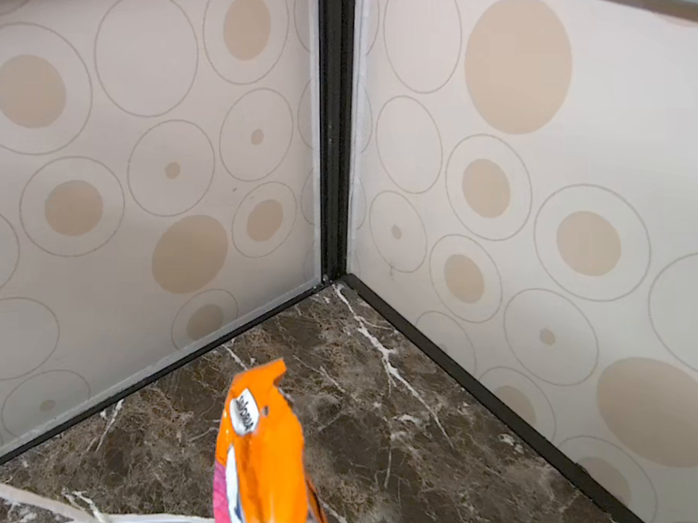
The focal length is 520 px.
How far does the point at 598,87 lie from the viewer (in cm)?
44.0

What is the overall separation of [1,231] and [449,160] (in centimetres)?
45.8

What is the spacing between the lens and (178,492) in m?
0.51

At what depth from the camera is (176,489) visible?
50.9 cm

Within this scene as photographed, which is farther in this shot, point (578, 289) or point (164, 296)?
point (164, 296)

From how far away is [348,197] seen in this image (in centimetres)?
74.0

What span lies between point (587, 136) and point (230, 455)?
0.43 metres

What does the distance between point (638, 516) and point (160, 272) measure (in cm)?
58.0

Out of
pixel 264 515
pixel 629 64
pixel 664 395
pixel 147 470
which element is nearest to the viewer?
pixel 264 515

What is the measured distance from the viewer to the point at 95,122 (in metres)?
0.50

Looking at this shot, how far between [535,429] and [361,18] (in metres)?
0.47

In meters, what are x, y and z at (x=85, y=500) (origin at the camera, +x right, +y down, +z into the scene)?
(-0.275, 0.234, 0.493)

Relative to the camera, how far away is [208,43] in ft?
1.77

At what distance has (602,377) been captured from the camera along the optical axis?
527mm

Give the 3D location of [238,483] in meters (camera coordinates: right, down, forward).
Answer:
(-0.025, 0.048, 0.112)

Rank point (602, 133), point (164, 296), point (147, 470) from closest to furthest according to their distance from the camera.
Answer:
point (602, 133) < point (147, 470) < point (164, 296)

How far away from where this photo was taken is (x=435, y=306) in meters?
0.68

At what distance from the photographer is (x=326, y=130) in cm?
67.4

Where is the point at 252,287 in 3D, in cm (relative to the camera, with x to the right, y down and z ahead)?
(-14.3, 3.8, 74.5)

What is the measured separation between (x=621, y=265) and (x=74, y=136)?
508mm

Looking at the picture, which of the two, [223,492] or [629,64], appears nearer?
[223,492]

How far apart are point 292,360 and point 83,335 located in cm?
25.6

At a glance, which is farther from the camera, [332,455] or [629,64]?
[332,455]
